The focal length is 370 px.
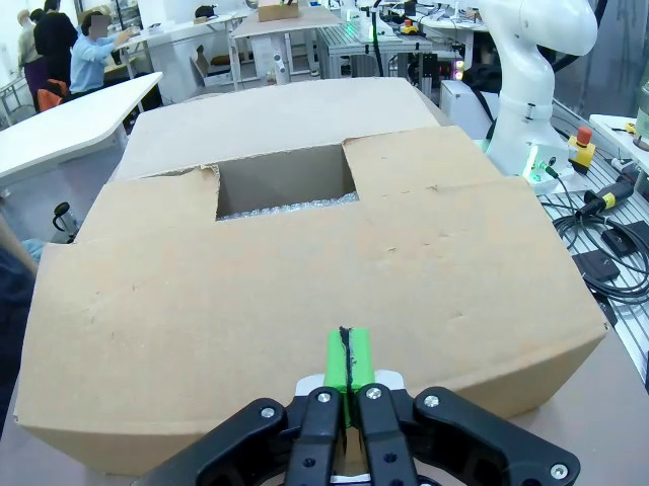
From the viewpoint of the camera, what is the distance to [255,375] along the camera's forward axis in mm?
160

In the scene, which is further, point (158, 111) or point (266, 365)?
point (158, 111)

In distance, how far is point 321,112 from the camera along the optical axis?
0.368m

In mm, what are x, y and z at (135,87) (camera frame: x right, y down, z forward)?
(-641, -549, 1064)

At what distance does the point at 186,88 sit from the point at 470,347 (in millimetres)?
4005

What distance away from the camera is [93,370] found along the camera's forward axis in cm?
16.2

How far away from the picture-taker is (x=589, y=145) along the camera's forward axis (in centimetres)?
69.3

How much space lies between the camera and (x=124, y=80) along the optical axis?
285.5cm

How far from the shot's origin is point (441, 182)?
27.0cm

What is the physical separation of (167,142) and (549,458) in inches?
15.68

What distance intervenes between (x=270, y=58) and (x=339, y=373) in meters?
2.084

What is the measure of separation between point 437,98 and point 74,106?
194.7cm

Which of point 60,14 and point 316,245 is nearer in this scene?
point 316,245

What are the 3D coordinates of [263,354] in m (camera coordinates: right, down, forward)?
(-0.028, 0.051, 0.166)

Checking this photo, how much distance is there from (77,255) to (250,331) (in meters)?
0.142

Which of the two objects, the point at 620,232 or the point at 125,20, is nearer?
the point at 620,232

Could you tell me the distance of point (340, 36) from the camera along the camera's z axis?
6.357 ft

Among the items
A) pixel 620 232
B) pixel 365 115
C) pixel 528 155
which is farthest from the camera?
pixel 528 155

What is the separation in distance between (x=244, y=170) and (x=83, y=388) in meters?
0.243

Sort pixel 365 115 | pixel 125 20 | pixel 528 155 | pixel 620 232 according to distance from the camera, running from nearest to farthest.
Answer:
1. pixel 365 115
2. pixel 620 232
3. pixel 528 155
4. pixel 125 20

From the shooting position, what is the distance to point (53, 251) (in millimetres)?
217

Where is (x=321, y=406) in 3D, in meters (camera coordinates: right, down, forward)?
(0.000, 0.044, 0.095)

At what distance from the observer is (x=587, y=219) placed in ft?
1.858
